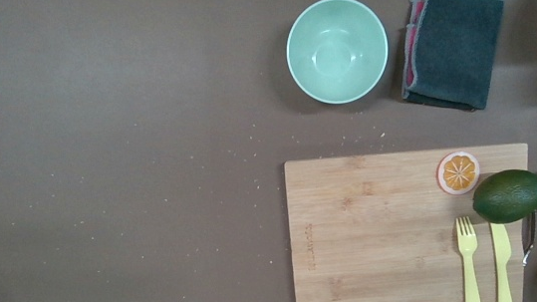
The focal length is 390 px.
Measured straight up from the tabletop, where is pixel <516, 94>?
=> 0.0 inches
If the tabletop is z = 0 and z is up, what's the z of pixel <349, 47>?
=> 0.7 inches
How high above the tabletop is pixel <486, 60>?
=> 0.7 inches
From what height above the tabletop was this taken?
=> 21.0 inches
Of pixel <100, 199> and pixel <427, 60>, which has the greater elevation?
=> Pixel <427, 60>
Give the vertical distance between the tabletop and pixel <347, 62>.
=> 0.6 inches
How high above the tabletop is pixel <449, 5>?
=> 0.6 inches
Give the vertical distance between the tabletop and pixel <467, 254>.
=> 0.8 inches
